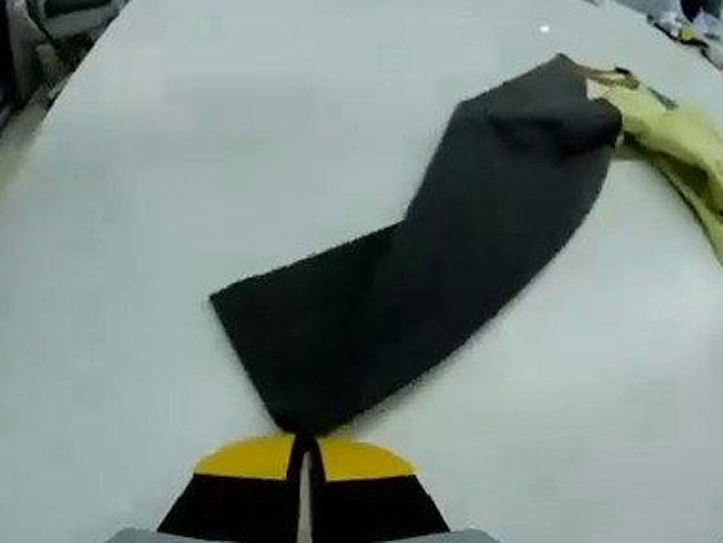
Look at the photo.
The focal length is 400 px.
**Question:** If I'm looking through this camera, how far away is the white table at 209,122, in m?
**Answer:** about 0.243 m

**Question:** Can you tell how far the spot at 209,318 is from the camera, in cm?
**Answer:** about 16.0 cm

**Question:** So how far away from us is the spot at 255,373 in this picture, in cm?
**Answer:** about 14.7 cm

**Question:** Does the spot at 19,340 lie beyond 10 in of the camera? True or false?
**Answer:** false

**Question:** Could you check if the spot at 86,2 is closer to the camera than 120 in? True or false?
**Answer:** true

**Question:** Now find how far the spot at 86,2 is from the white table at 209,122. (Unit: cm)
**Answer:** about 187.9 cm

